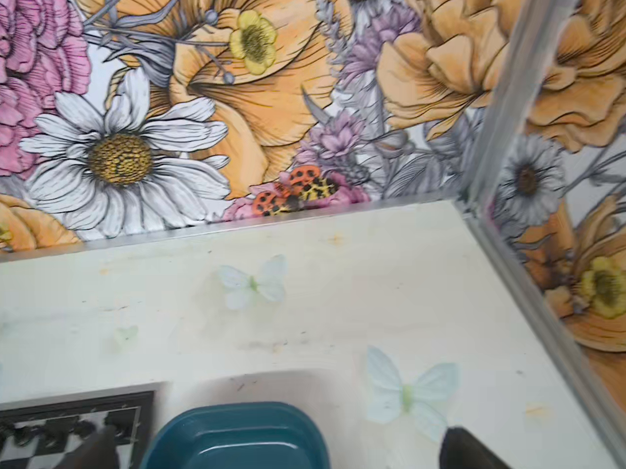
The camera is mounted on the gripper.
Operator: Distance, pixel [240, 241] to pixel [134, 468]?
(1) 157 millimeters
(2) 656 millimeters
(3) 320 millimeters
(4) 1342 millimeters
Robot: 3
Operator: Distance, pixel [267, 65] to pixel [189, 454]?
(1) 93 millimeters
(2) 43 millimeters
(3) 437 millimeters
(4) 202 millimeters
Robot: 3
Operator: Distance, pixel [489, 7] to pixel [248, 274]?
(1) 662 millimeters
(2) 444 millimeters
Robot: 2
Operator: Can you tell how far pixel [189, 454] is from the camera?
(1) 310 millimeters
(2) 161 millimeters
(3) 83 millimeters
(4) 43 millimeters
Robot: 1
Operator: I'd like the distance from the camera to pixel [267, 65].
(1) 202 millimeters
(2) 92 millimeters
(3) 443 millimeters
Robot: 3
